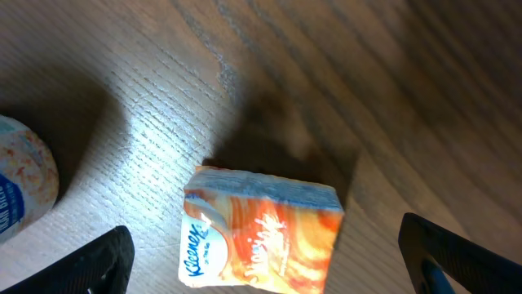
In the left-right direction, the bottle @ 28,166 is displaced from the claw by 11.0 centimetres to the left.
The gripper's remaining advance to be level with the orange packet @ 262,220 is 2.0 centimetres.
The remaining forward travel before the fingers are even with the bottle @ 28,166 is 3.7 centimetres.
